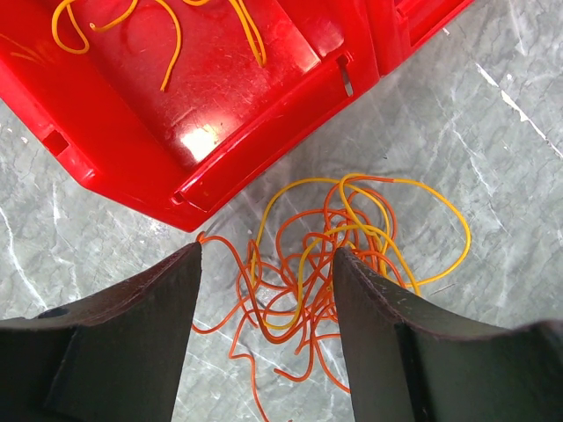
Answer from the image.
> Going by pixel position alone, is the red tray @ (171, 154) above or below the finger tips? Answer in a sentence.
In the photo, the red tray @ (171, 154) is above the finger tips.
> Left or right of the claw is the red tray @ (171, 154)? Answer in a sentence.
Relative to the gripper, the red tray is on the left.
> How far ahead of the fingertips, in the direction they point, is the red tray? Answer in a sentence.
The gripper's remaining advance to be level with the red tray is 6.7 cm.
